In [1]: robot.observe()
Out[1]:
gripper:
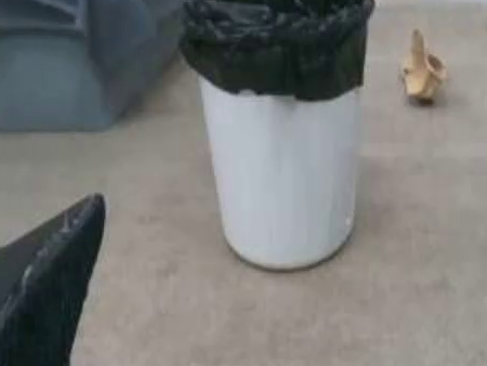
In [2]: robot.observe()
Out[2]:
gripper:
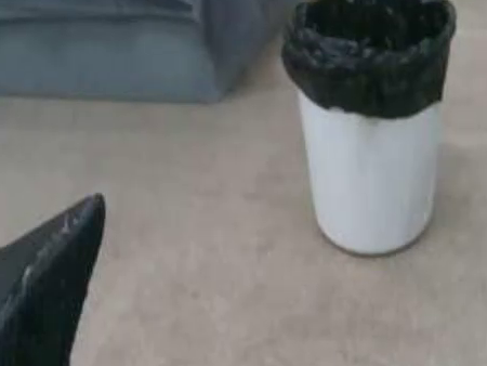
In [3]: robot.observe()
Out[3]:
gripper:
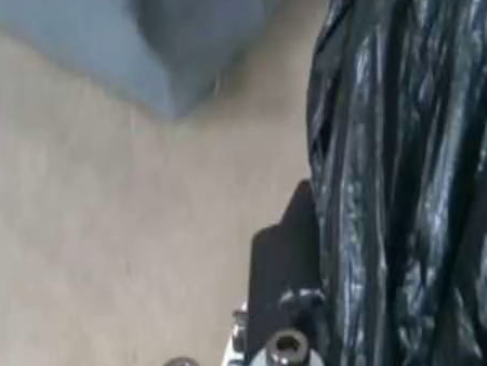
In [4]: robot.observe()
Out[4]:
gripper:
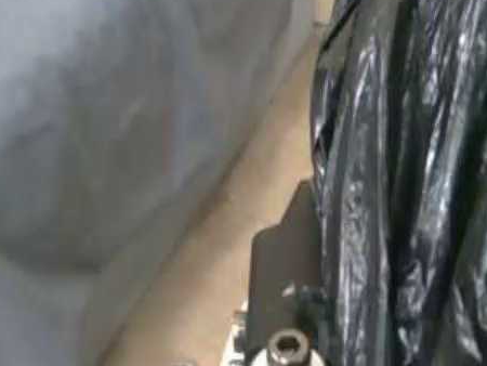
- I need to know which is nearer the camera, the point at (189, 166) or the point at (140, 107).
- That would be the point at (140, 107).
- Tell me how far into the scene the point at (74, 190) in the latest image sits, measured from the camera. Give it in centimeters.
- Roughly 45.6 cm.
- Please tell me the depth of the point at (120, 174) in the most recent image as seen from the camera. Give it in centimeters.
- About 50.7 cm from the camera.
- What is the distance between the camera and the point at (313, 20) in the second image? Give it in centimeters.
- About 84.4 cm from the camera.
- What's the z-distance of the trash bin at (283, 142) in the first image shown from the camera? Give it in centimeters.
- It's roughly 64.1 cm from the lens.
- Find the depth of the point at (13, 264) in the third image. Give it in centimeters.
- Depth: 60.4 cm.
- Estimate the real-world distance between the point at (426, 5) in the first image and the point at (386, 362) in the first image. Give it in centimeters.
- Around 122.9 cm, point to point.
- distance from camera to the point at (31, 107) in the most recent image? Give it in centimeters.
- 42.0 cm, roughly.
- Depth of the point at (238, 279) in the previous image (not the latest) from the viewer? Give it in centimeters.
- It's 57.0 cm away.
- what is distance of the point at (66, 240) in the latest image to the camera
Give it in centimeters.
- Roughly 45.3 cm.
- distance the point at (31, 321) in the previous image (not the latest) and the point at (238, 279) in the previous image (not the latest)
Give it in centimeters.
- Best guess: 21.9 cm.
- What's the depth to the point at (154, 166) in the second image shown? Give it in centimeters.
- 112.2 cm.
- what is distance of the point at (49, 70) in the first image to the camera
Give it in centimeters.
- 110.4 cm.
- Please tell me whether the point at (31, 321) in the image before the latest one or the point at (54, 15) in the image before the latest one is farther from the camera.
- That's the point at (54, 15) in the image before the latest one.
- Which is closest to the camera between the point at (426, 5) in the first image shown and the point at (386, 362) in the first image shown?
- The point at (386, 362) in the first image shown is in front.
